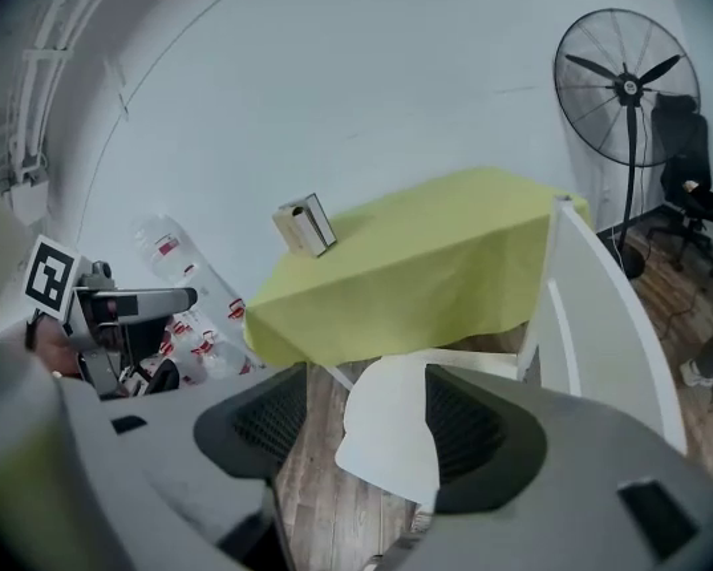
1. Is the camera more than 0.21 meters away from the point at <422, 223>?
Yes.
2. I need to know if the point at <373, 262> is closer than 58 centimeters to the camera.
Yes.
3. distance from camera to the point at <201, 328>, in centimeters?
128.4 centimeters.
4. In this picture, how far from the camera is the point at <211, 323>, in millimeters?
1250 millimeters.
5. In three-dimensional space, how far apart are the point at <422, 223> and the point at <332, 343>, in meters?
0.436 meters.
